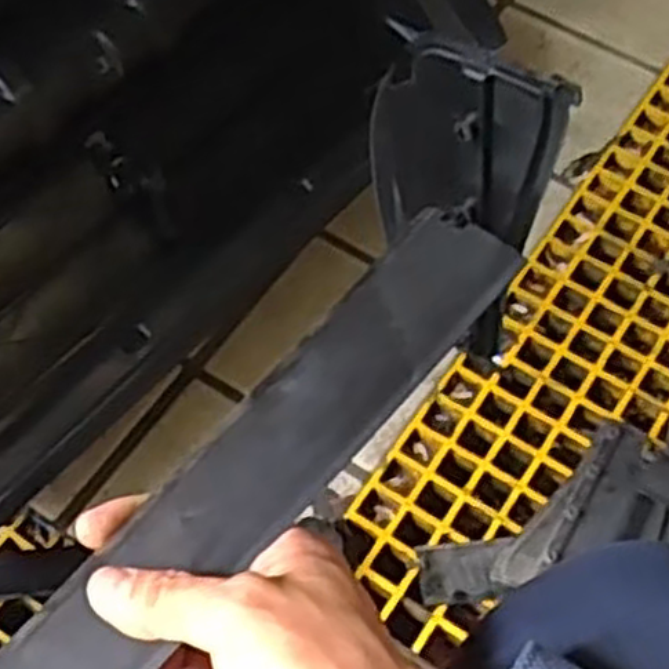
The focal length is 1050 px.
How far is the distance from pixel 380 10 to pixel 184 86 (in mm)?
295

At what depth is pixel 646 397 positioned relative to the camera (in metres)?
1.050

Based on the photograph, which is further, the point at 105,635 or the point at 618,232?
the point at 618,232

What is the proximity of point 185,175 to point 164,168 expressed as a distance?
0.028m

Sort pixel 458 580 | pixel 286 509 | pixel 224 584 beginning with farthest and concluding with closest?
pixel 458 580 > pixel 286 509 > pixel 224 584

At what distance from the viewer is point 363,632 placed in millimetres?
348

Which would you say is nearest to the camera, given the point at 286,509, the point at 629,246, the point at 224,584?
the point at 224,584

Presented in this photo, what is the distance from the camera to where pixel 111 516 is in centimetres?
40.6

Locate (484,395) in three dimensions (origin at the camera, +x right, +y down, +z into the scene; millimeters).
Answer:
(146, 60, 1037)

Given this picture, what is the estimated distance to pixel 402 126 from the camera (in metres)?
0.481

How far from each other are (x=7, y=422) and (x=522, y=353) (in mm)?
511

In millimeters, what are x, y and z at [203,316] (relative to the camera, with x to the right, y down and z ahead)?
(-123, -17, 985)

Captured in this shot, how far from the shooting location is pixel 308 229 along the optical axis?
108.6 cm

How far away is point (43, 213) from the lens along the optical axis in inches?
38.48

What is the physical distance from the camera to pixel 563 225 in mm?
1172

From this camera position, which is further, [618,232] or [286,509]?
[618,232]

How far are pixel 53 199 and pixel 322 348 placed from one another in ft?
2.015

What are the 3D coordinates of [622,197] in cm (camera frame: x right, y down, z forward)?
(31.6, -14.9, 120.1)

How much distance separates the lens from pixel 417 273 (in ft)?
1.486

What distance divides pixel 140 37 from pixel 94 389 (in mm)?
318

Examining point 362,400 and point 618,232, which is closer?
point 362,400

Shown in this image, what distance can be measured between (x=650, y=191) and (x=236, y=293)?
50.6 centimetres

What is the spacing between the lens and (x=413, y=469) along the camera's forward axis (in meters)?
0.990
